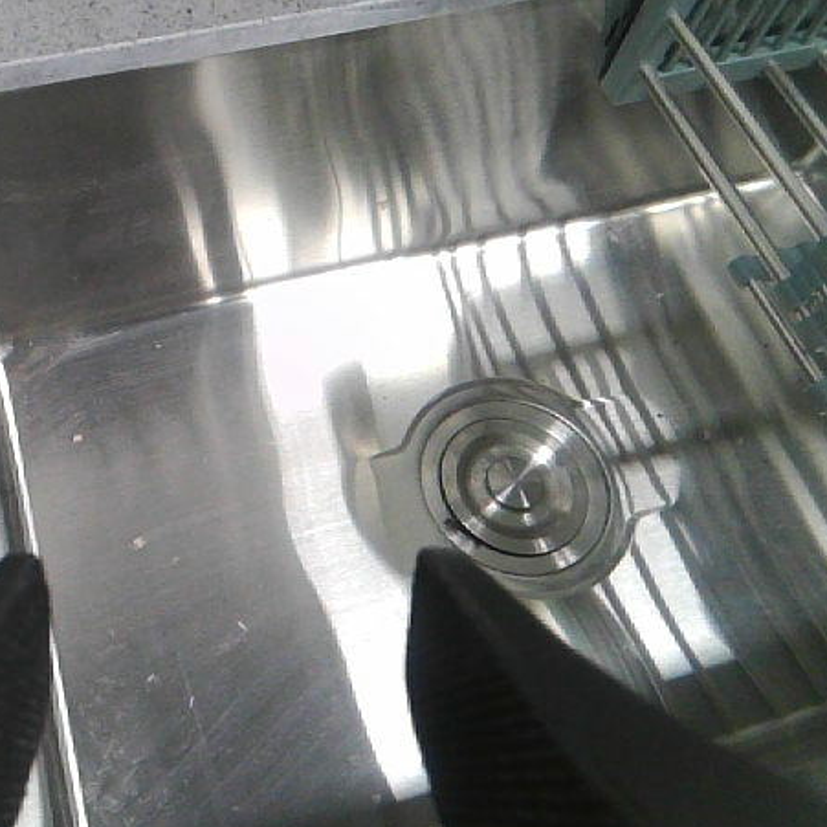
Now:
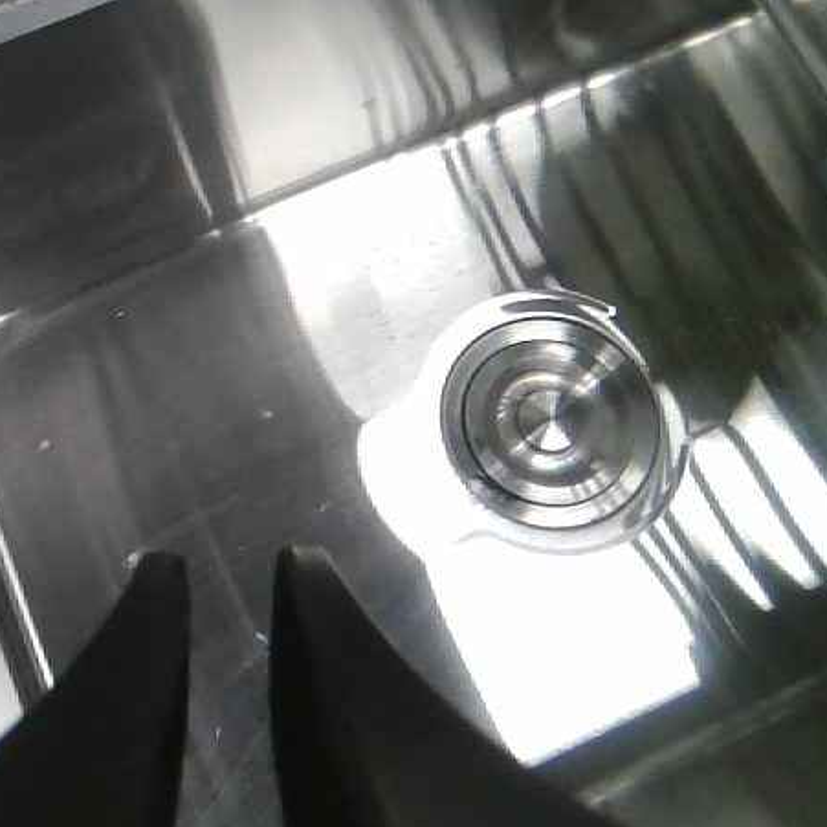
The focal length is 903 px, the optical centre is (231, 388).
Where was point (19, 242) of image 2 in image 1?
[90, 260]
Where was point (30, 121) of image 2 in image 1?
[125, 145]
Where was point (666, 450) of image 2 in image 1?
[616, 522]
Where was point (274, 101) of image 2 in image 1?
[309, 178]
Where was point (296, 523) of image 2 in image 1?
[285, 537]
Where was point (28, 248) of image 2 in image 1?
[96, 268]
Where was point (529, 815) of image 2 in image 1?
on the gripper
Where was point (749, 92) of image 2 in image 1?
[695, 254]
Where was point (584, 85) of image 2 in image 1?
[560, 229]
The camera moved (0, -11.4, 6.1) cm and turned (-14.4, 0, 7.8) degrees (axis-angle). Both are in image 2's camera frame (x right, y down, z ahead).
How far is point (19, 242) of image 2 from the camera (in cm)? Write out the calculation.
Match in image 1: (90, 260)
Lens distortion: small
Without the rotation = (90, 260) rotated by (14.4, 0, -7.8) degrees = (47, 38)
Parallax in y = 38 - 242 = -204 px
Pixels from centre = 38 - 388 = -350 px
Depth = (focal length * move down - pixels from centre * move ahead) / parallax = (903 * (-11.4) - (-350) * 6.1) / (-204) = (-10294.2 - (-2135)) / (-204) = -8159.2 / (-204) = 40.0 cm
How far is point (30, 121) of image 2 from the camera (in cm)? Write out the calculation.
Match in image 1: (125, 145)
Lens distortion: small
Without the rotation = (125, 145) rotated by (14.4, 0, -7.8) degrees = (62, -102)
Parallax in y = -102 - 121 = -223 px
Pixels from centre = -102 - 388 = -490 px
Depth = (focal length * move down - pixels from centre * move ahead) / parallax = (903 * (-11.4) - (-490) * 6.1) / (-223) = (-10294.2 - (-2989)) / (-223) = -7305.2 / (-223) = 32.8 cm
